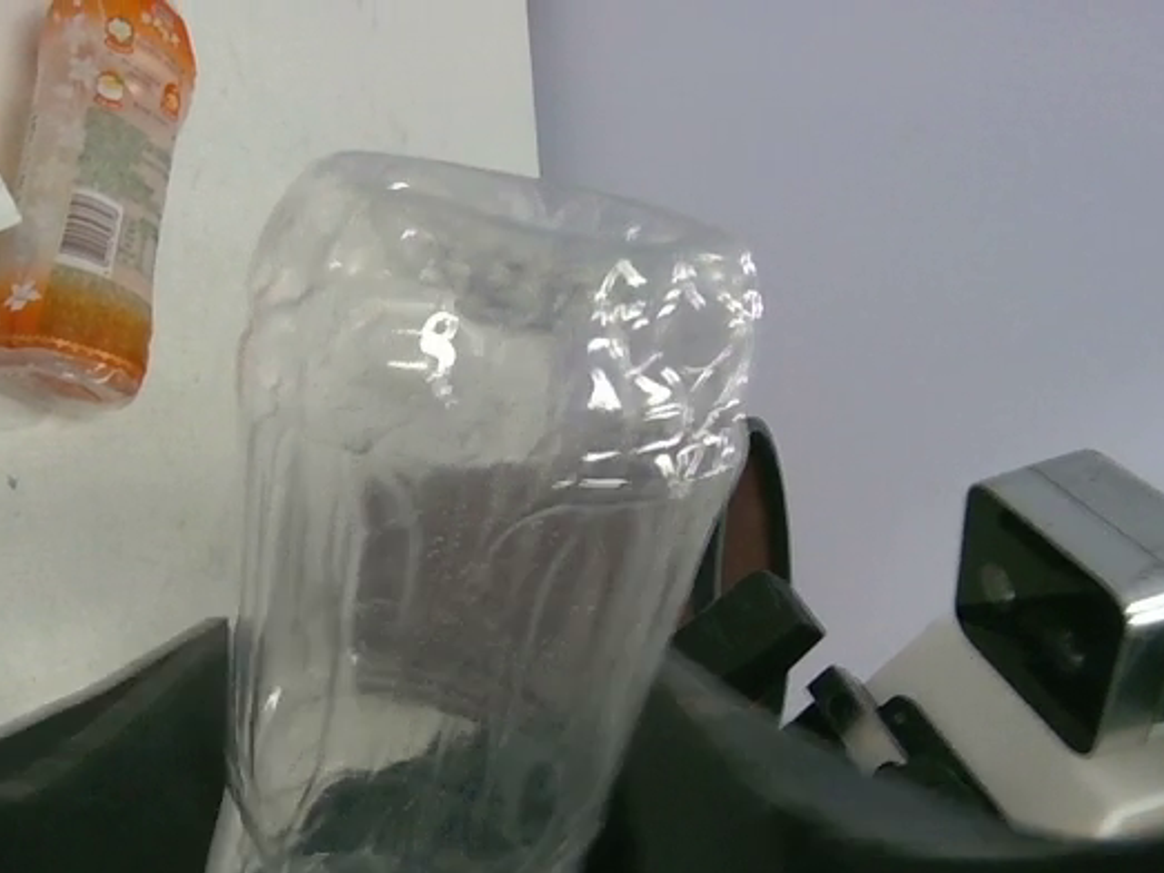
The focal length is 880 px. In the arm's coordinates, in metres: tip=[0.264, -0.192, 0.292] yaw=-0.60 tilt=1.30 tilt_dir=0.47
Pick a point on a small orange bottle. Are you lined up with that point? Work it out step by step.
Small orange bottle: pixel (65, 332)
Spot straight below the gripper: (428, 645)
Error right in the image ≈ 0.074 m, after correcting for the viewing angle (in raw pixels, the point is left of the landing spot)
Error up in the image ≈ 0.118 m
Image right, in the arm's axes = (cos(yaw), sin(yaw)) = (cos(-0.60), sin(-0.60)) = (0.825, -0.565)
Image up, in the arm's axes = (-sin(yaw), cos(yaw)) = (0.565, 0.825)
Move = error right * image right + error up * image up = 0.074 * (0.825, -0.565) + 0.118 * (0.565, 0.825) = (0.128, 0.056) m
Target = tip + move = (0.264, -0.192) + (0.128, 0.056) = (0.392, -0.136) m
Distance to move = sqrt(0.128^2 + 0.056^2) = 0.140 m
Lined up (within 0.02 m)? 0.140 >= 0.02, so no
